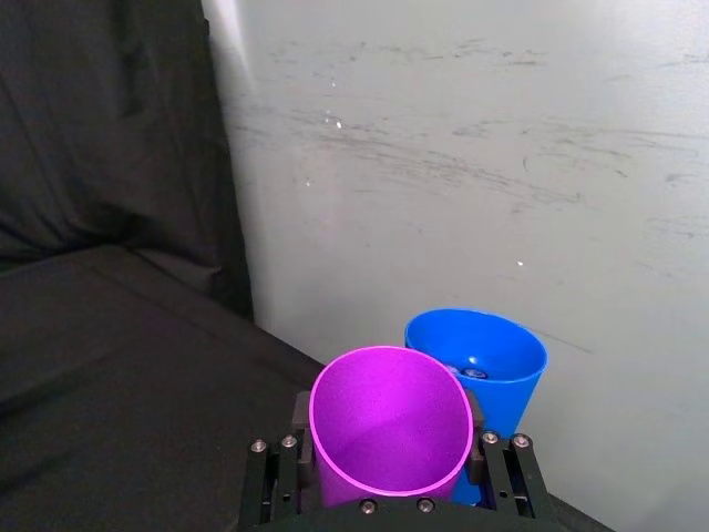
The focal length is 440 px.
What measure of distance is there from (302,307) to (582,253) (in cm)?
58.7

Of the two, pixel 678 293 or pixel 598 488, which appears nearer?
pixel 678 293

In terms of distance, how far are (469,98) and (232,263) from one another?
51.4 centimetres

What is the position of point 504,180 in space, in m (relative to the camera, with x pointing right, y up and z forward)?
(0.183, 0.105, 0.529)

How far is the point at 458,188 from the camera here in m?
0.578

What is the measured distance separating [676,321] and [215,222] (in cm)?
67.6

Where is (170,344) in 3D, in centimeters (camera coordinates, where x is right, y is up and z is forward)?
(-20.8, -8.8, 49.3)

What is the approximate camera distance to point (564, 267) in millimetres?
518

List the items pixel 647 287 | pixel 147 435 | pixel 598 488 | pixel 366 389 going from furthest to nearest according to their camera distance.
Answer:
pixel 598 488 > pixel 647 287 > pixel 147 435 > pixel 366 389

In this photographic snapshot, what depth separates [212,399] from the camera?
417 mm

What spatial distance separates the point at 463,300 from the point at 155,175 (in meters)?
0.510

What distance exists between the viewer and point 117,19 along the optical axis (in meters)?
0.587

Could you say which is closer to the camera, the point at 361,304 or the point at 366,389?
the point at 366,389

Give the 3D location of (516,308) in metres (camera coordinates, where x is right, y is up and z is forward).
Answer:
(0.218, -0.056, 0.582)

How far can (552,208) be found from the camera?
19.75 inches

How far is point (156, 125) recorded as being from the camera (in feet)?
2.160

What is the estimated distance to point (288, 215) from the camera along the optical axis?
85.7 centimetres

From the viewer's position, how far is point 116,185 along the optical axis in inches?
26.00

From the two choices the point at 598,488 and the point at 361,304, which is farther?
the point at 361,304

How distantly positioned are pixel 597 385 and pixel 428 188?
0.334m

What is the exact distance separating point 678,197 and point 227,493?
480 millimetres

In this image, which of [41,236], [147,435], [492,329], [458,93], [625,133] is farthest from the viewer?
[41,236]

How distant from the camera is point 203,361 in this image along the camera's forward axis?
1.525 feet
